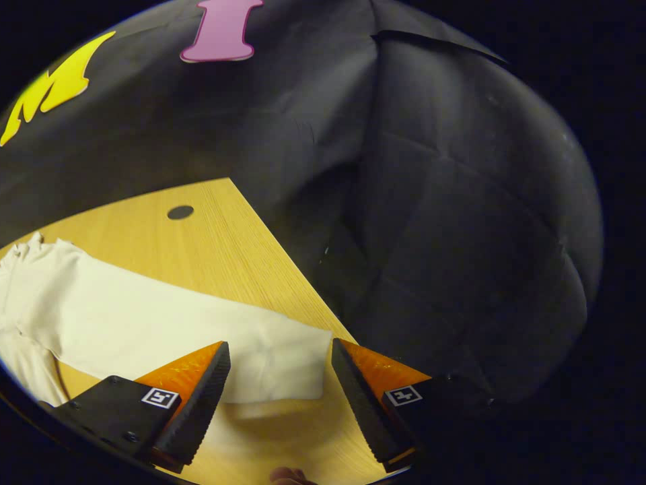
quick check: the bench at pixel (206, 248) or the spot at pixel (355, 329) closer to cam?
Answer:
the bench at pixel (206, 248)
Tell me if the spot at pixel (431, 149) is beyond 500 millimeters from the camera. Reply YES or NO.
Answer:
NO
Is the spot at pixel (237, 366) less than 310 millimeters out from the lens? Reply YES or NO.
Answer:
YES
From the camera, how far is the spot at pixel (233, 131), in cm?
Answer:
40.1 centimeters
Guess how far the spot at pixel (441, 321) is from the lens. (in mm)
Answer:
383 millimeters
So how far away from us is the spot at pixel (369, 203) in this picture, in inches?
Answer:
20.5 inches
